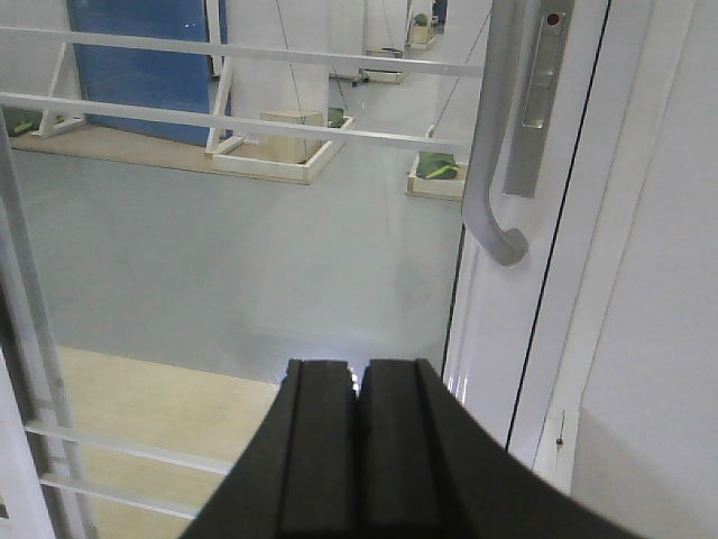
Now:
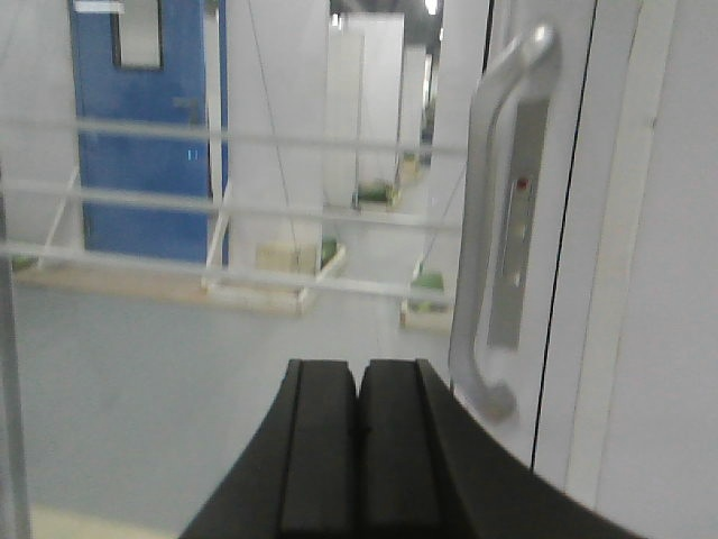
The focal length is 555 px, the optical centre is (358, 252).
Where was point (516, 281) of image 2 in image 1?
[538, 126]
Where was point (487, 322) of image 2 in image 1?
[503, 175]
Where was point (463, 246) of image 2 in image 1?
[484, 87]
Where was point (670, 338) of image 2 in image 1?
[696, 191]
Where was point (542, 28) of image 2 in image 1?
out of view
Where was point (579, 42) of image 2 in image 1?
out of view
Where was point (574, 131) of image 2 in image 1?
out of view
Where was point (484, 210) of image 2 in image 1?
[510, 43]
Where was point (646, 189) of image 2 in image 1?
[695, 21]
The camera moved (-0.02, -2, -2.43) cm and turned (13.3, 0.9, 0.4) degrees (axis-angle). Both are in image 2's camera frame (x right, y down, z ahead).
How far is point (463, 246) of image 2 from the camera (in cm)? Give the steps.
Match in image 1: (484, 87)
Lens distortion: small
With the camera's turn undone = (484, 87) rotated by (-13.3, -0.9, -0.4) degrees = (469, 220)
Shift in y = 220 - 246 = -26 px
Pixels from centre = 220 - 252 = -32 px
Depth = (focal length × move down - pixels from centre × move ahead) / shift = (555 × (-2) - (-32) × (-2.43)) / (-26) = (-1110 - 77.76) / (-26) = -1187.76 / (-26) = 45.7 cm
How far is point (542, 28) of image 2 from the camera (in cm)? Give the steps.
Match in image 1: out of view, so can't triangulate
Depth ≈ 43.6 cm
